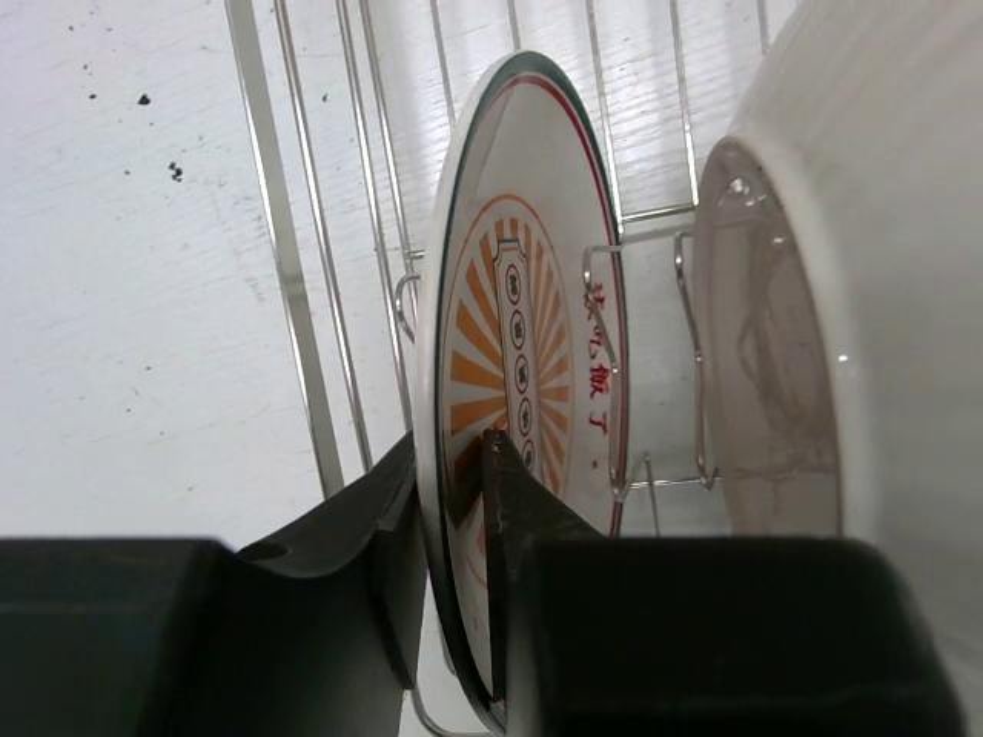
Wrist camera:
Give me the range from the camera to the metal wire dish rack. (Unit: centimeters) 27.1 cm
